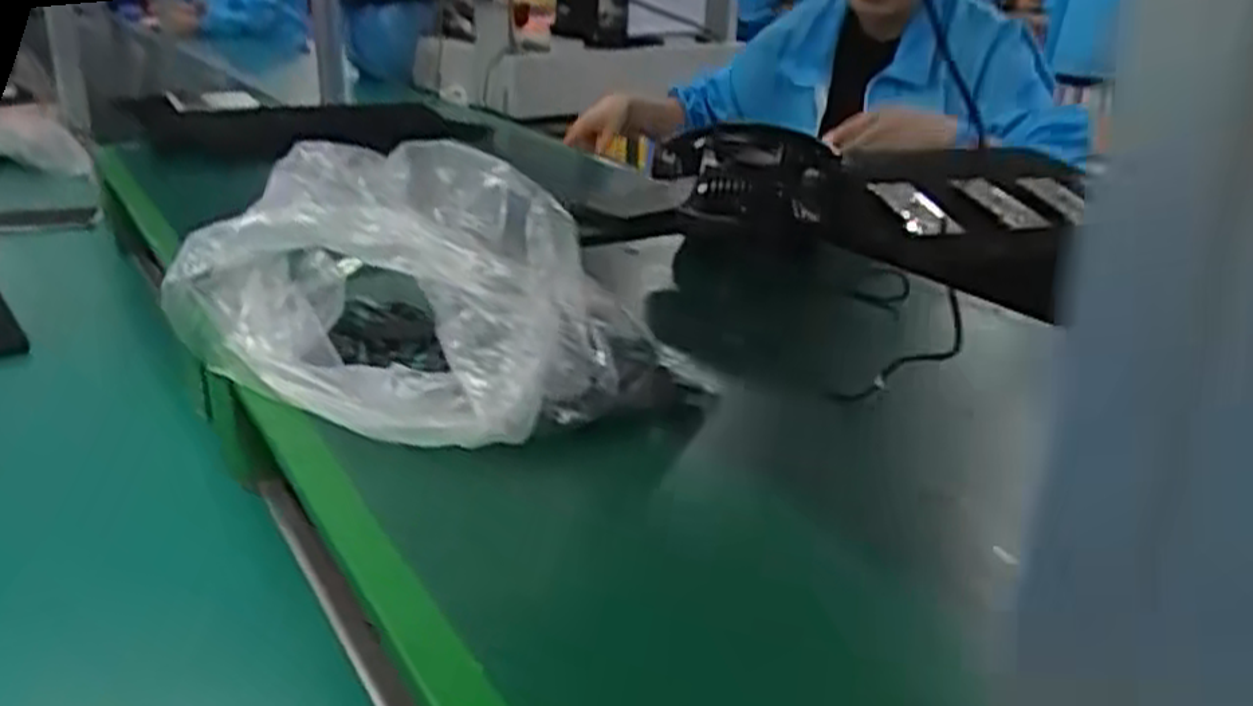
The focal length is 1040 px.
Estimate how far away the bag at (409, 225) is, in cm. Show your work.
Opposite edges: (173, 330), (647, 333)
Actual size ≈ 26.4 cm
Size in the image = √((647 - 173)² + (333 - 330)²) = 474 px
Distance = focal length · actual size / size in the image = 1040 · 26.4 / 474 = 57.9 cm
